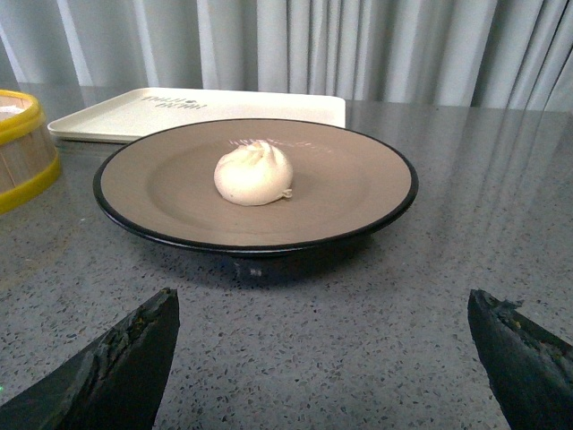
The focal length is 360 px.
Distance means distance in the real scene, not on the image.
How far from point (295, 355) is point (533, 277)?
0.549ft

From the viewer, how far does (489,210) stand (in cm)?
30.6

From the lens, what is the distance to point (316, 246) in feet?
0.560

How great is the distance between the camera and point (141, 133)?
47.0cm

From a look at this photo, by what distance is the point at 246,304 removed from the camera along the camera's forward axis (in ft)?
0.664

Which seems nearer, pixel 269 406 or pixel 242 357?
pixel 269 406

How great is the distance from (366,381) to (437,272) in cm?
10.1

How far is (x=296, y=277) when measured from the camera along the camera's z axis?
223mm

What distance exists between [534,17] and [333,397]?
66.3 centimetres

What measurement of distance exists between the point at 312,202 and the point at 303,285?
74 millimetres

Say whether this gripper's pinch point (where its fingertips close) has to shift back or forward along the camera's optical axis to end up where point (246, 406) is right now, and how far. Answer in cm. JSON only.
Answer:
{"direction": "forward", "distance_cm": 5.0}

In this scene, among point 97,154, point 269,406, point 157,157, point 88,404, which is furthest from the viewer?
point 97,154

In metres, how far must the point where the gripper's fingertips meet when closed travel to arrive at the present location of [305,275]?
0.125

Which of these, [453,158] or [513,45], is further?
[513,45]

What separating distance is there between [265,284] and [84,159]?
0.957 feet

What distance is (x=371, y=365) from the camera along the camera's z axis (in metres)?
0.169

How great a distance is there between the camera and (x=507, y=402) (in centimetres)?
8.4

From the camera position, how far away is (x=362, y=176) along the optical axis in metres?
0.277

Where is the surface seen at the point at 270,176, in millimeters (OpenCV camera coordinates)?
(-11, -29, 242)

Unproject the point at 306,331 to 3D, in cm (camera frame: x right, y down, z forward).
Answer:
(1.0, 5.8, 18.6)

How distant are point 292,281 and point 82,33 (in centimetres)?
74.1

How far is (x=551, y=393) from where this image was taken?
0.234 ft

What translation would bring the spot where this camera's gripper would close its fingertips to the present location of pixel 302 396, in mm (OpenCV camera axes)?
(-1, 55, 54)

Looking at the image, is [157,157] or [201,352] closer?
[201,352]

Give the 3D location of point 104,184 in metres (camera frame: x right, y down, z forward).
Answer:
(-0.113, -0.022, 0.220)

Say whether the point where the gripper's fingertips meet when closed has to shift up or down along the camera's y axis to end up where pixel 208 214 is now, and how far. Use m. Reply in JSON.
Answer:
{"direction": "up", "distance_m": 0.026}

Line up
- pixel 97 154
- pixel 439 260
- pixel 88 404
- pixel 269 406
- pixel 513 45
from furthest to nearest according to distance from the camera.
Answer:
pixel 513 45, pixel 97 154, pixel 439 260, pixel 269 406, pixel 88 404
